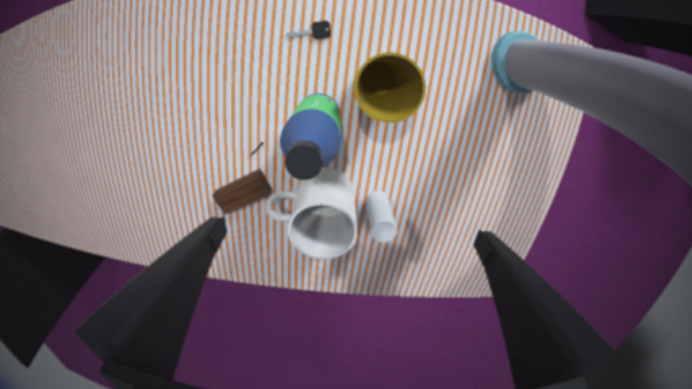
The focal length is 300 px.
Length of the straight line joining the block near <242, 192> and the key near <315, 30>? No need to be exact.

10 inches

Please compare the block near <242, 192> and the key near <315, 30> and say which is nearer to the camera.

The key

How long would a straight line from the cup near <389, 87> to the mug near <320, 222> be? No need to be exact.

9 inches

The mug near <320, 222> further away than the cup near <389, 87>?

Yes

